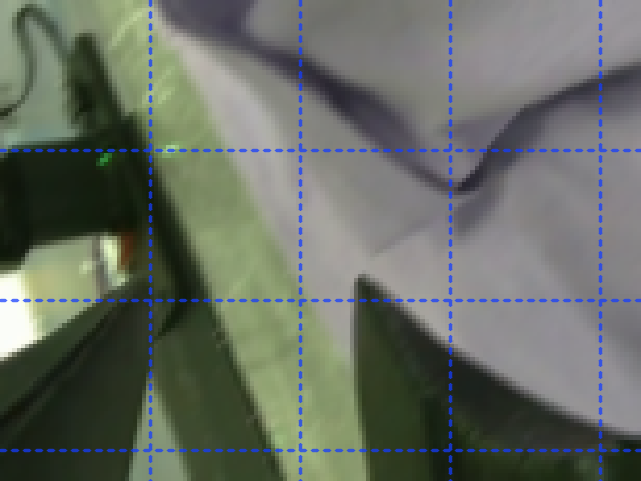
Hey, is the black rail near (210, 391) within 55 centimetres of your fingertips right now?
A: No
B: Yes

B

